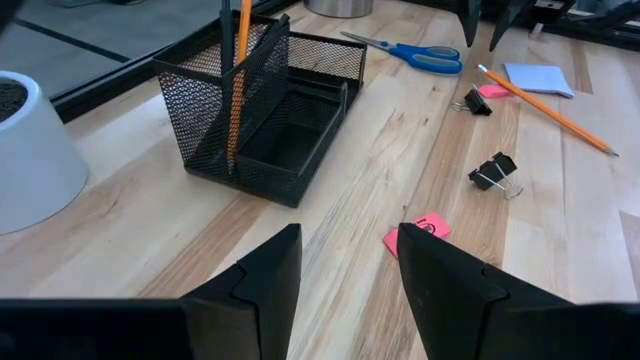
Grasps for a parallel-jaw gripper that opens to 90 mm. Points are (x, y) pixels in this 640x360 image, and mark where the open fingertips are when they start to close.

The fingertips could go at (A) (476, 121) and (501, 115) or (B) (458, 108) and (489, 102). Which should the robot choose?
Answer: B

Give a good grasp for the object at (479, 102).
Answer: [[452, 105], [486, 96]]

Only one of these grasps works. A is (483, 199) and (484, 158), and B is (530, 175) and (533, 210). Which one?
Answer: A

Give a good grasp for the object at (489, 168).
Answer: [[459, 168], [516, 189]]

